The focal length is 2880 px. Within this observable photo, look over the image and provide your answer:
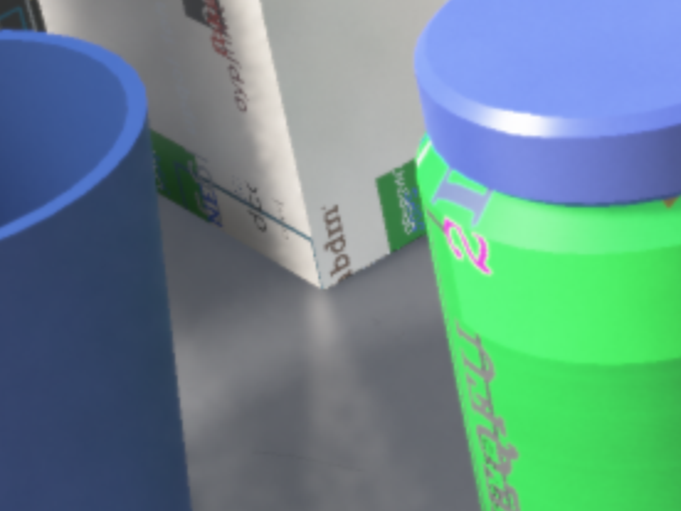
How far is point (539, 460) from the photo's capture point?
1.455ft

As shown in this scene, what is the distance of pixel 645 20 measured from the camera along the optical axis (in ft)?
1.412

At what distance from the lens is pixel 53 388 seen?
1.447 feet

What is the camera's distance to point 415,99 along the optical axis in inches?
22.28

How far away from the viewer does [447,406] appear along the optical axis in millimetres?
528

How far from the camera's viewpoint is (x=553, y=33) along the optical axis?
0.432 meters

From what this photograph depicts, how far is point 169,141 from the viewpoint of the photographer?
1.955 ft
